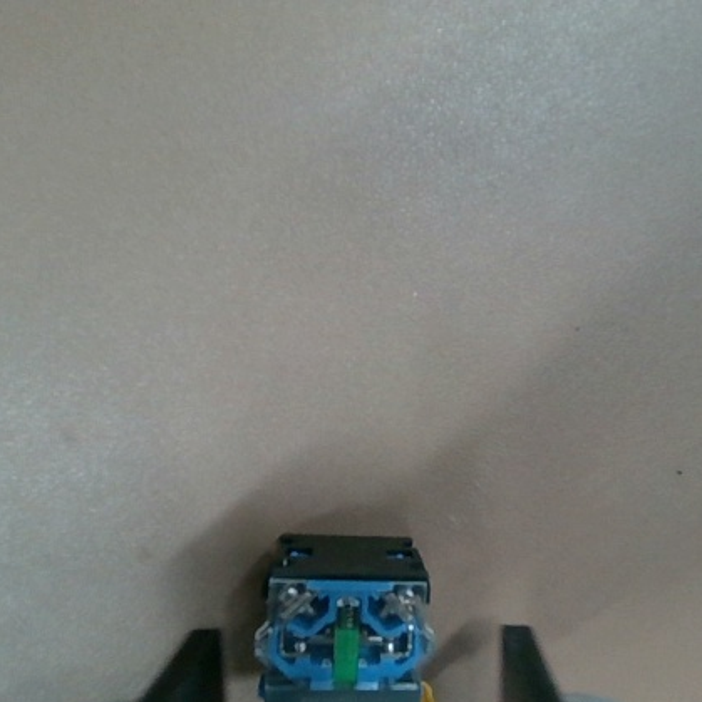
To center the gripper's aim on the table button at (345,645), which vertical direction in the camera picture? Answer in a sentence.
Camera frame says up.
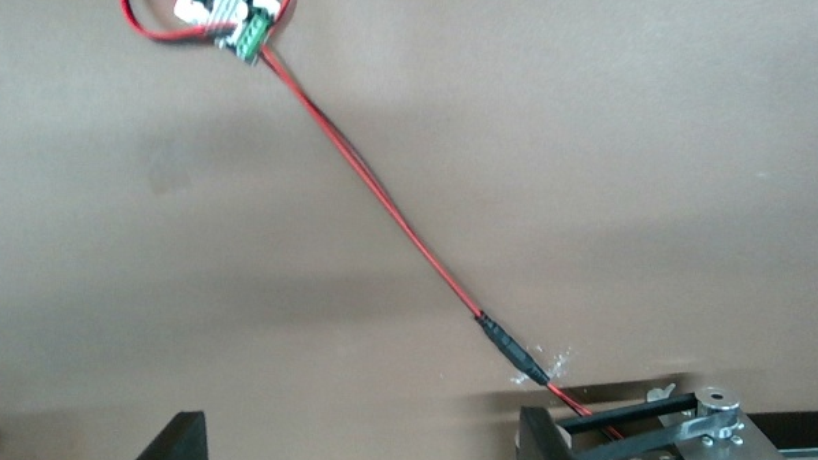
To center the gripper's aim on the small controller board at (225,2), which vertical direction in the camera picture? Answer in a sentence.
Camera frame says up.
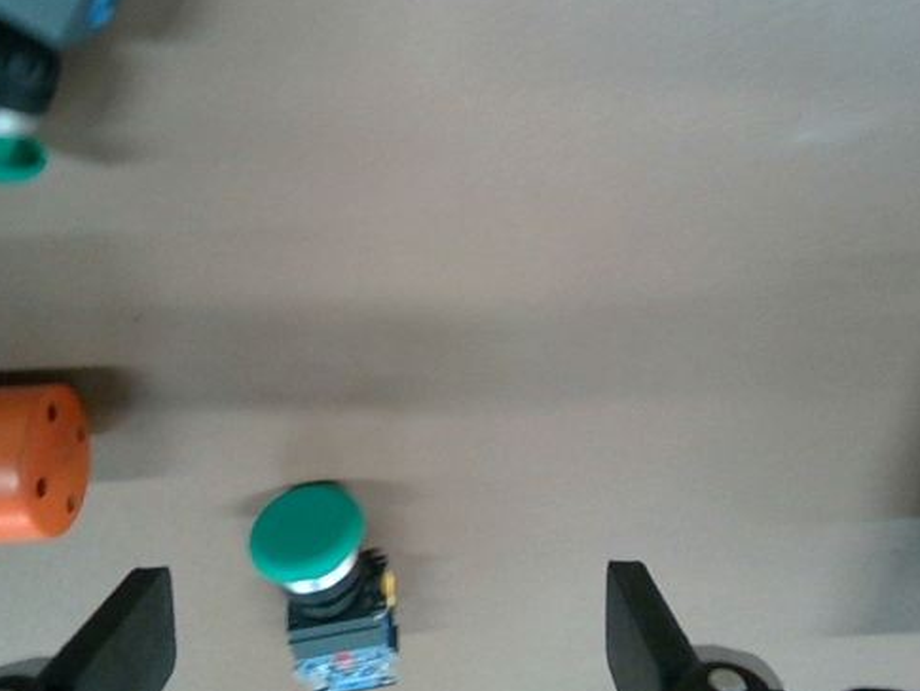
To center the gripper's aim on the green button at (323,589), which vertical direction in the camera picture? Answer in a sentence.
Camera frame says down.
